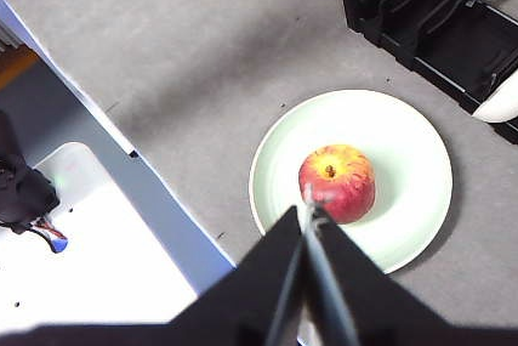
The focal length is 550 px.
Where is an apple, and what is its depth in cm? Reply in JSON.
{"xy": [339, 175], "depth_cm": 50.2}
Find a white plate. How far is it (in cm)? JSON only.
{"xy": [374, 122], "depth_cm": 58.4}
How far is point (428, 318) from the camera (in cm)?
8.2
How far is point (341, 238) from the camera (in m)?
0.110
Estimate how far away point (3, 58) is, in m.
1.803
